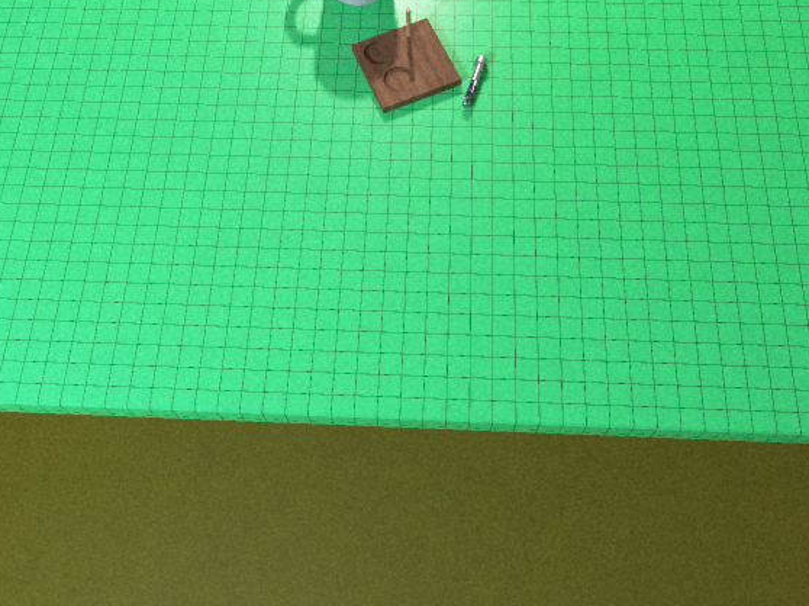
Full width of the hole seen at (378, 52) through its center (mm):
29
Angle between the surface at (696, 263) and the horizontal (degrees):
0
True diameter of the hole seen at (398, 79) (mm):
30
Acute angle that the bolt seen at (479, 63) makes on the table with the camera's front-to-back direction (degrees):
20
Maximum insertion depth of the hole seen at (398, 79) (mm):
3
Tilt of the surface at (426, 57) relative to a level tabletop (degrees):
0
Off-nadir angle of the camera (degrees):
22
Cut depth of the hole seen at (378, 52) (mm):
6
